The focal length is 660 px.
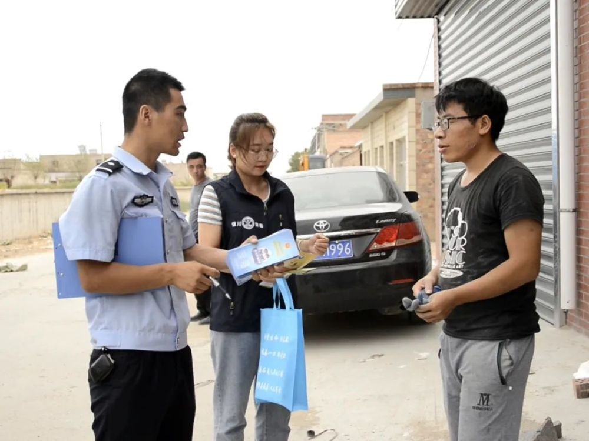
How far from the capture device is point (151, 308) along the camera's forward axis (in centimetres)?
232

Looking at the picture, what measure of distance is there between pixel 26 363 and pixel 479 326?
17.6 ft

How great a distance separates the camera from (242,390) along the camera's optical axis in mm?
3104

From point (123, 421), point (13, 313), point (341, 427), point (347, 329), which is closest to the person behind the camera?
point (123, 421)

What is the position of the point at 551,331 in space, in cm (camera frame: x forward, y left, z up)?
(604, -236, -103)

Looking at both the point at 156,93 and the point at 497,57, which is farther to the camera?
the point at 497,57

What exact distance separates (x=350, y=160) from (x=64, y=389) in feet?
99.7

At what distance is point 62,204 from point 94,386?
3583cm

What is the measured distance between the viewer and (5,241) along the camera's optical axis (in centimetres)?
2883

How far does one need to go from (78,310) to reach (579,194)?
6.90 metres

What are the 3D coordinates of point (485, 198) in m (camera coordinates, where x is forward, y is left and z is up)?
(2.39, -0.69, 0.08)

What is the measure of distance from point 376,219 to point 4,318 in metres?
5.77

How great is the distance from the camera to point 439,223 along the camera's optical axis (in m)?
11.2

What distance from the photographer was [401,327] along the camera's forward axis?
22.8 feet

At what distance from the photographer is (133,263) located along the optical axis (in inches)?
90.0

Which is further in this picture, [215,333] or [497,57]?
[497,57]

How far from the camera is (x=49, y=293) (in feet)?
37.9

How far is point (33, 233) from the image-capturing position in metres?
31.6

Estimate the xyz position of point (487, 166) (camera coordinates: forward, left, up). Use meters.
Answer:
(2.48, -0.73, 0.20)

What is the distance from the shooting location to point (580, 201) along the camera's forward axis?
19.0ft

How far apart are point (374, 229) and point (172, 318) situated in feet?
12.7

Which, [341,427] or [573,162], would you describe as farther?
[573,162]

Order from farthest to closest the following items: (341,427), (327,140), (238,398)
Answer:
1. (327,140)
2. (341,427)
3. (238,398)
